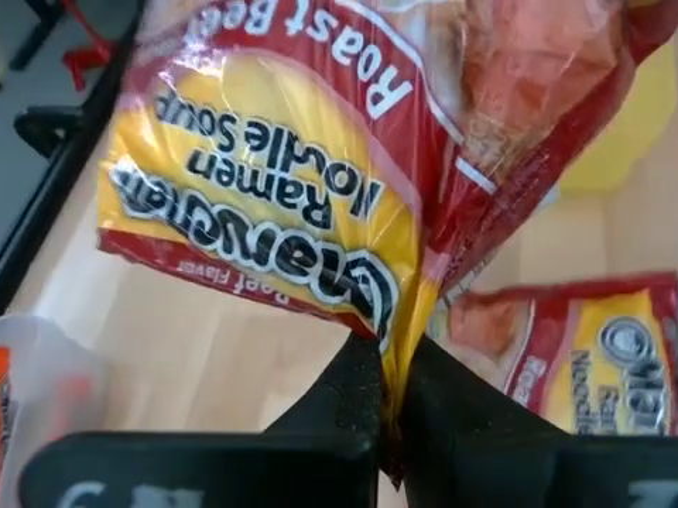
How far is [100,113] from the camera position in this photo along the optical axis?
1.459ft

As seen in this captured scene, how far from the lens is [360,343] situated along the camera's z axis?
0.295 ft

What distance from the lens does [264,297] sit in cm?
9.7

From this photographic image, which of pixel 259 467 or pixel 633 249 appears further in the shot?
pixel 633 249

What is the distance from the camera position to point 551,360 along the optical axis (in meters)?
0.21

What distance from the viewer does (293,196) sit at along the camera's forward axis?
0.09 metres

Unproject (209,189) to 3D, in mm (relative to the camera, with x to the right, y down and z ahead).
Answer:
(-27, -13, 96)

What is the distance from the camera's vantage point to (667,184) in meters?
0.28

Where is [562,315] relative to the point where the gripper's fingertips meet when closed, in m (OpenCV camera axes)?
(0.098, 0.010, 0.111)

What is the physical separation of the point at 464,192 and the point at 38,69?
2799 mm

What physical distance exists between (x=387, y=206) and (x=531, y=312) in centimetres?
16.6

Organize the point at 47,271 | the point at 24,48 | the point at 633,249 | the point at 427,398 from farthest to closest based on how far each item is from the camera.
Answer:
the point at 24,48, the point at 47,271, the point at 633,249, the point at 427,398

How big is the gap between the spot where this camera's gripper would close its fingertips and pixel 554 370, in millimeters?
137

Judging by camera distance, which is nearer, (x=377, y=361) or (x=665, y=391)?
(x=377, y=361)

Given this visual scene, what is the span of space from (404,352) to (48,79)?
2.67m

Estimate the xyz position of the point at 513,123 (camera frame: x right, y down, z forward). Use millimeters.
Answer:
(34, -25, 88)

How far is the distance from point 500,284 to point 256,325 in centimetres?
15.8

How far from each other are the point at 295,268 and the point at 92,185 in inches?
15.30

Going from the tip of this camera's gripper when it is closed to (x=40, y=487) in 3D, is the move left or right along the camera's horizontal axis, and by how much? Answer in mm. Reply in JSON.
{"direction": "left", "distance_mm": 34}

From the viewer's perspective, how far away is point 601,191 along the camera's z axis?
290 mm

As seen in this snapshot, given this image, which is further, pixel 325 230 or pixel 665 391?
pixel 665 391

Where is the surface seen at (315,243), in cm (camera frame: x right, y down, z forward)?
(-0.5, -0.2, 9.2)

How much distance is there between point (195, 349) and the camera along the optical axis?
1.001 feet

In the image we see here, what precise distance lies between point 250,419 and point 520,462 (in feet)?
0.83

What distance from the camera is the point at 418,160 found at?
88 mm

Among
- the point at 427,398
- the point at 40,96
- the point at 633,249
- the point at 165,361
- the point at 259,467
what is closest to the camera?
the point at 259,467

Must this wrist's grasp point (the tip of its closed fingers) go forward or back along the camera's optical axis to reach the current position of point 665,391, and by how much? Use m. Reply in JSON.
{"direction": "forward", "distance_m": 0.083}
